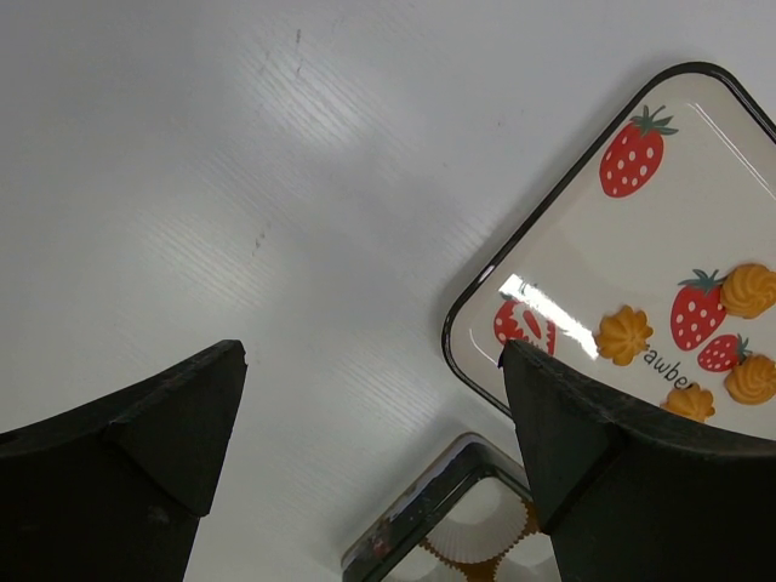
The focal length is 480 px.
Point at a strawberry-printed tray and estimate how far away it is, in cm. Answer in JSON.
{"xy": [637, 275], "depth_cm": 34.6}
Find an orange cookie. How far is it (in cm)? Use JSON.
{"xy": [621, 340], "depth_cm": 35.7}
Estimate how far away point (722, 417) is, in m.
0.385
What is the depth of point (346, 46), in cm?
29.1
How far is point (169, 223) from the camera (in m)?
0.313
